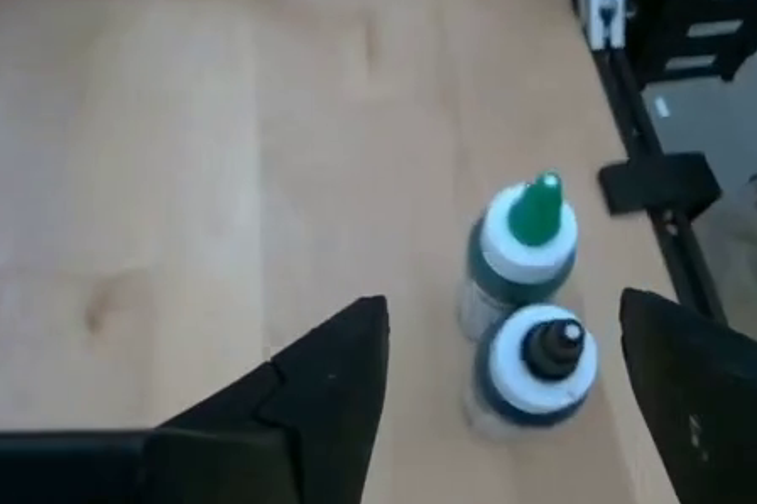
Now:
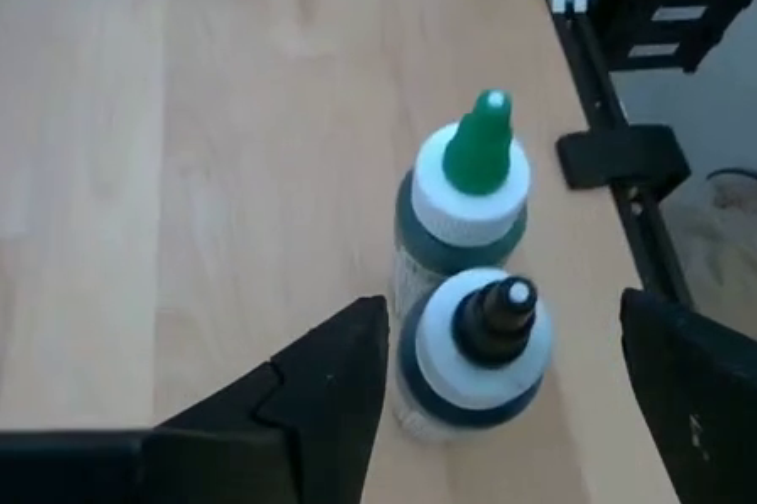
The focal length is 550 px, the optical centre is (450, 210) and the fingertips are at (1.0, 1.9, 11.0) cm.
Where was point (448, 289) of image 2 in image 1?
[516, 320]
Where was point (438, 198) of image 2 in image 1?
[504, 248]
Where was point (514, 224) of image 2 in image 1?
[564, 265]
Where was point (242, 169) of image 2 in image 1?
[325, 206]
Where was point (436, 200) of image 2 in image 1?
[503, 249]
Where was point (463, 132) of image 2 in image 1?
[526, 199]
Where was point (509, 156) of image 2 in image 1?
[560, 216]
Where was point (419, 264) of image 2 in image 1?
[489, 296]
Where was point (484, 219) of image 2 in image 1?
[541, 264]
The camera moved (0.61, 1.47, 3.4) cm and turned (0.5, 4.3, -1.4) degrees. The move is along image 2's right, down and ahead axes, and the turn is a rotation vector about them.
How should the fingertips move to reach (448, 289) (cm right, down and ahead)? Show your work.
Match in image 1: (516, 320)
Lens distortion: small
Without the rotation = (516, 320) rotated by (-0.5, -4.3, 1.4) degrees = (472, 325)
Shift in y = 325 - 289 = 36 px
Pixels from centre = 325 - 210 = 115 px
Depth = (focal length * move down - pixels from centre * move ahead) / shift = (550 * 1.47 - 115 * 3.4) / 36 = (808.5 - 391) / 36 = 417.5 / 36 = 11.6 cm
Right of the camera = (x - centre x) * depth / focal length = (448 - 450) * 11.6 / 550 = 0.0 cm
Down from the camera = (y - centre y) * depth / focal length = (289 - 210) * 11.6 / 550 = 1.7 cm
Offset = (right, down, depth) - fingertips = (0.0, 1.7, 11.6) - (1.0, 1.9, 11.0) = (-1.0, -0.2, 0.6) cm
Between the fingers? maybe
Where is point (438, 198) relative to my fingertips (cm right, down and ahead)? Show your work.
Match in image 1: (504, 248)
Lens distortion: small
Without the rotation = (504, 248) rotated by (-0.5, -4.3, 1.4) degrees = (462, 253)
Shift in y = 253 - 198 = 55 px
Pixels from centre = 253 - 210 = 43 px
Depth = (focal length * move down - pixels from centre * move ahead) / shift = (550 * 1.47 - 43 * 3.4) / 55 = (808.5 - 146.2) / 55 = 662.3 / 55 = 12.0 cm
Right of the camera = (x - centre x) * depth / focal length = (438 - 450) * 12.0 / 550 = -0.3 cm
Down from the camera = (y - centre y) * depth / focal length = (198 - 210) * 12.0 / 550 = -0.3 cm
Offset = (right, down, depth) - fingertips = (-0.3, -0.3, 12.0) - (1.0, 1.9, 11.0) = (-1.3, -2.2, 1.0) cm
Between the fingers? no
